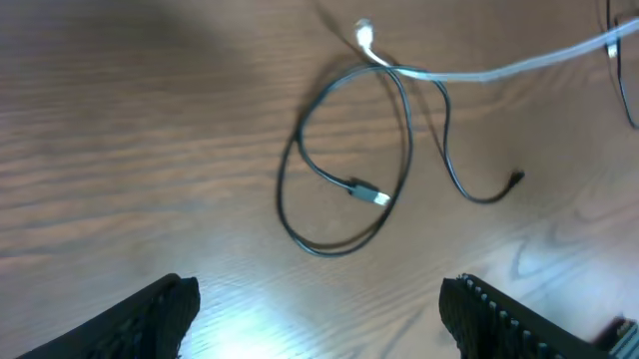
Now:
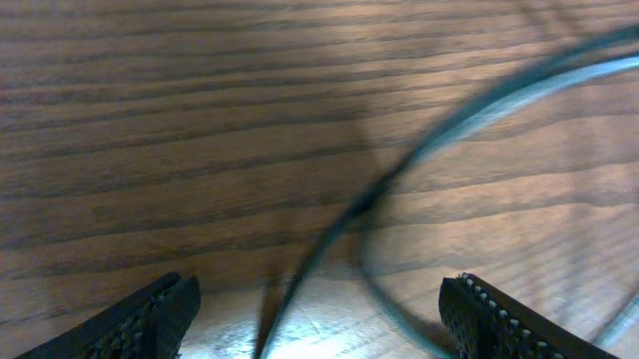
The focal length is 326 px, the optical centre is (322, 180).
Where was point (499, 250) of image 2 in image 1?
[373, 148]
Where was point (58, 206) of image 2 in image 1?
[216, 126]
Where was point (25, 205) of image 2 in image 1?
[207, 126]
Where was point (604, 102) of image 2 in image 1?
[416, 87]
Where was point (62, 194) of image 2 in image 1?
[217, 122]
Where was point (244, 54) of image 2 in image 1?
[269, 74]
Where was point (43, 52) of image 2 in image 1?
[207, 76]
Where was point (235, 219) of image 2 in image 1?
[271, 132]
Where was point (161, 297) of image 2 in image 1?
on the gripper
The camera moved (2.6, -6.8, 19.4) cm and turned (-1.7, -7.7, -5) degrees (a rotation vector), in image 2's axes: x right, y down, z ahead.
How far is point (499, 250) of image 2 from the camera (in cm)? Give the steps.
Match in image 1: (373, 148)
Lens distortion: small
Corrected for the turn = (373, 148) rotated by (1.7, 7.7, 5) degrees = (422, 144)
Shift in y = 144 - 250 = -106 px
Pixels from centre = 144 - 180 = -36 px
Depth = (focal length × move down - pixels from centre × move ahead) / shift = (326 × (-6.8) - (-36) × 19.4) / (-106) = (-2216.8 - (-698.4)) / (-106) = -1518.4 / (-106) = 14.3 cm
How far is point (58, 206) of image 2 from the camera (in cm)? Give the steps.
Match in image 1: (216, 126)
Lens distortion: small
Corrected for the turn = (216, 126) rotated by (1.7, 7.7, 5) degrees = (267, 111)
Shift in x = 267 - 58 = 209 px
Pixels from centre = 267 - 322 = -55 px
Depth = (focal length × move right - pixels from centre × move ahead) / shift = (326 × 2.6 - (-55) × 19.4) / 209 = (847.6 - (-1067)) / 209 = 1914.6 / 209 = 9.2 cm
